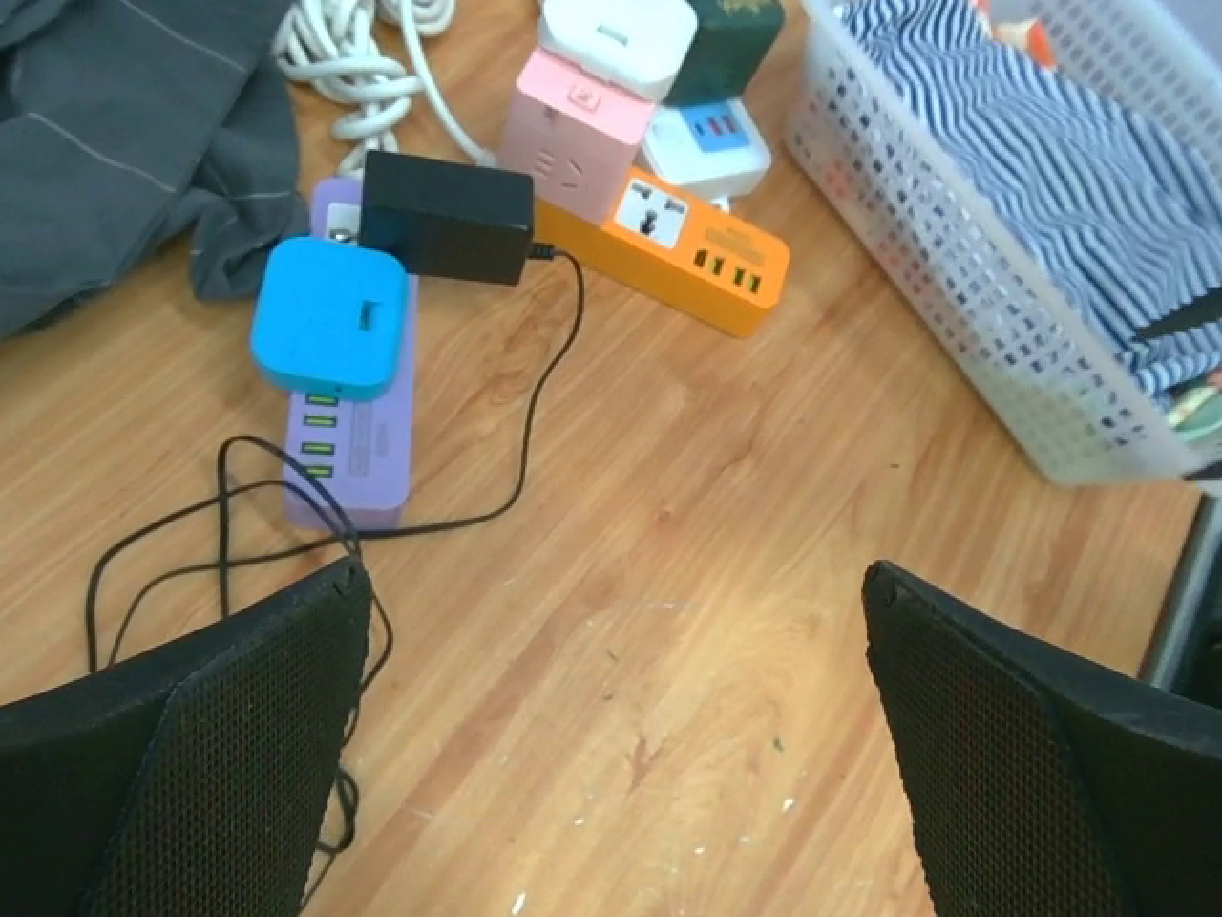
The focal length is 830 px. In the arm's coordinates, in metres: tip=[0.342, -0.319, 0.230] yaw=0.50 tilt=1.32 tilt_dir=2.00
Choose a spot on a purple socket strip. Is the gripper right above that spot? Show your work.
Purple socket strip: pixel (346, 434)
Spot straight below the gripper: (470, 721)
Offset right in the image: about -0.065 m
Offset up in the image: about 0.105 m
Image right, in the arm's axes = (cos(yaw), sin(yaw)) = (cos(0.50), sin(0.50)) = (0.878, 0.479)
Image up, in the arm's axes = (-sin(yaw), cos(yaw)) = (-0.479, 0.878)
Move = offset right * image right + offset up * image up = -0.065 * (0.878, 0.479) + 0.105 * (-0.479, 0.878) = (-0.107, 0.061) m
Goal = tip + move = (0.342, -0.319) + (-0.107, 0.061) = (0.235, -0.258) m
Distance to move = sqrt((-0.107)^2 + 0.061^2) = 0.123 m
Lined up (within 0.02 m)? 0.123 >= 0.02, so no
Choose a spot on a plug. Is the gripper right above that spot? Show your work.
Plug: pixel (447, 211)
Spot straight below the gripper: (470, 721)
Offset right in the image: about -0.037 m
Offset up in the image: about 0.189 m
Image right, in the arm's axes = (cos(yaw), sin(yaw)) = (cos(0.50), sin(0.50)) = (0.878, 0.479)
Image up, in the arm's axes = (-sin(yaw), cos(yaw)) = (-0.479, 0.878)
Move = offset right * image right + offset up * image up = -0.037 * (0.878, 0.479) + 0.189 * (-0.479, 0.878) = (-0.123, 0.148) m
Goal = tip + move = (0.342, -0.319) + (-0.123, 0.148) = (0.219, -0.171) m
Distance to move = sqrt((-0.123)^2 + 0.148^2) = 0.192 m
Lined up (within 0.02 m)? 0.192 >= 0.02, so no
